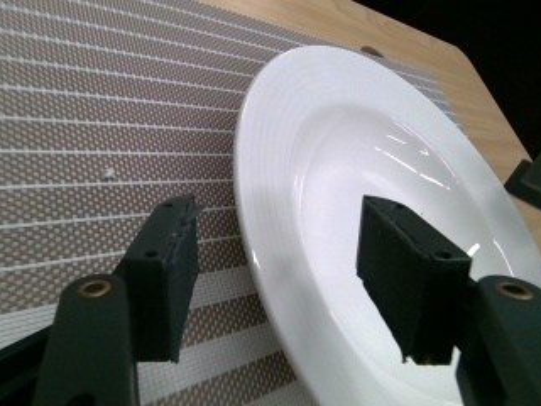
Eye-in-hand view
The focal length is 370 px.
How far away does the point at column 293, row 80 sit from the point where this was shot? The point at column 293, row 80 sits about 15.5 cm away.
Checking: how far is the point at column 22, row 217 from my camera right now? That's 10.4 cm.
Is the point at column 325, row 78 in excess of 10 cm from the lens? yes
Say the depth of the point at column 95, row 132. The camera is 13.1 cm from the point at column 95, row 132.
